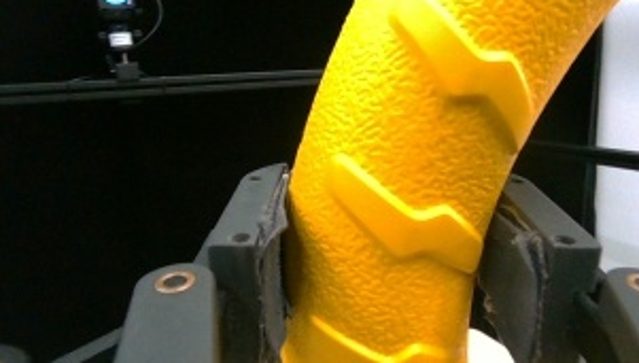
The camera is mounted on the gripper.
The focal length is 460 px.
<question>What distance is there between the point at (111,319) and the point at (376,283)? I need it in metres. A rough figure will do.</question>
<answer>1.22</answer>
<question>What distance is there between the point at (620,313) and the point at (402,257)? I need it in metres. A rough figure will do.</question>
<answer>0.03</answer>
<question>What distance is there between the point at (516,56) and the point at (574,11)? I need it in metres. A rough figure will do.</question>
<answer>0.01</answer>
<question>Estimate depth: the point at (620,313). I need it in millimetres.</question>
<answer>61</answer>
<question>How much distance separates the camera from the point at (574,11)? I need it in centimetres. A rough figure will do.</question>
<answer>7</answer>
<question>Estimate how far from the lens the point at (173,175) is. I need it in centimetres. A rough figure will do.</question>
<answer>114</answer>
